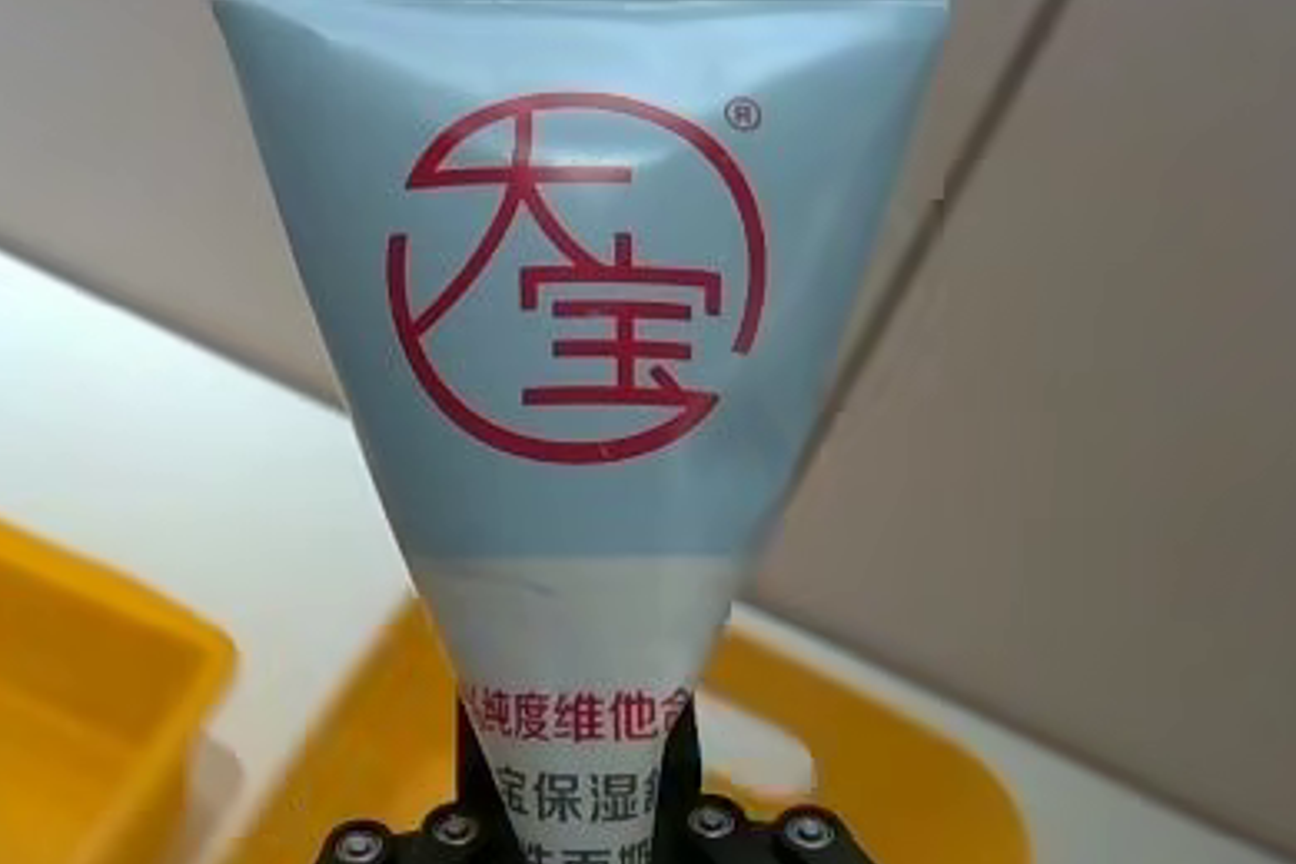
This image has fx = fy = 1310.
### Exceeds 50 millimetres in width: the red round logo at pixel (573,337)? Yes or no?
no

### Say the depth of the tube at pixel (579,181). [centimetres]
12.3 centimetres

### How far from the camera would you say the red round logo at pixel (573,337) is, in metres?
0.127 metres

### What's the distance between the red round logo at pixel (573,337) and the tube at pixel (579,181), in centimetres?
1.5 centimetres

